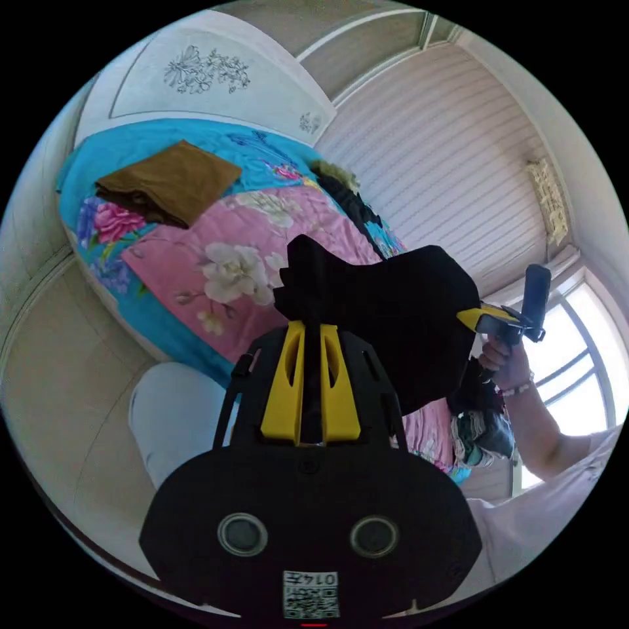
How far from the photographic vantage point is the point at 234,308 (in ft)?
0.912

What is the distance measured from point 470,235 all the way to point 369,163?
139.4cm

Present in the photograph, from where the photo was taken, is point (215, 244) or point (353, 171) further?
point (353, 171)

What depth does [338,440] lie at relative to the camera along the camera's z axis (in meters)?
0.060

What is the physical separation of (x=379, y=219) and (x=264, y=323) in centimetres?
157.1

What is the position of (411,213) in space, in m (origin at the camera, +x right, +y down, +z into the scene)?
(1.036, -1.196, 1.678)

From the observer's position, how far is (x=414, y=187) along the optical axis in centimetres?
147.8

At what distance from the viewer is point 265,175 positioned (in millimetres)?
579

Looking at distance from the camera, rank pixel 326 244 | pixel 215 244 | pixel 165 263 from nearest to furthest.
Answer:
pixel 165 263 < pixel 215 244 < pixel 326 244

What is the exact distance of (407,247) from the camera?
1936mm

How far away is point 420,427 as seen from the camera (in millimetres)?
500

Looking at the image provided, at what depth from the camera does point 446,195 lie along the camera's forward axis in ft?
4.559

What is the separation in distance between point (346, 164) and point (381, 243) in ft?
3.920

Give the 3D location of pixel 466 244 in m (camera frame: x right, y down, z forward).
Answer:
(1.769, -0.909, 1.638)

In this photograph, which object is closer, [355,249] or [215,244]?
[215,244]

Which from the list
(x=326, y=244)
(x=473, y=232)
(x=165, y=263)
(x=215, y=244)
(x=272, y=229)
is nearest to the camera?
(x=165, y=263)

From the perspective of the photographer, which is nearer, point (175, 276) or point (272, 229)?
point (175, 276)

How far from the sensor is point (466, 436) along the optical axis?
2.110 feet

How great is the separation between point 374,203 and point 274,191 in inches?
65.55

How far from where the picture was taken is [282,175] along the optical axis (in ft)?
2.223

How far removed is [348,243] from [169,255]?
643mm

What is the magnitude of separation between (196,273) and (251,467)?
0.295 meters

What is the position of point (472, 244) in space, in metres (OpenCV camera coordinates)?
(1.845, -0.919, 1.604)
